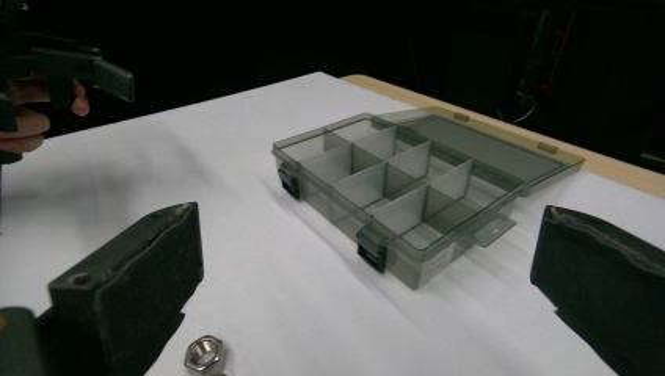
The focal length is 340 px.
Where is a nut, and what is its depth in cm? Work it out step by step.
Position in the image: (206, 350)
Edges: (187, 355), (225, 355)
Size in the image = 225 - 187 = 38 px
True size ≈ 2.2 cm
Depth = focal length · true size / size in the image = 340 · 2.2 / 38 = 19.7 cm
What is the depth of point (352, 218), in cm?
26.6
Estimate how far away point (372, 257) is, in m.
0.255
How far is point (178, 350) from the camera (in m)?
0.211
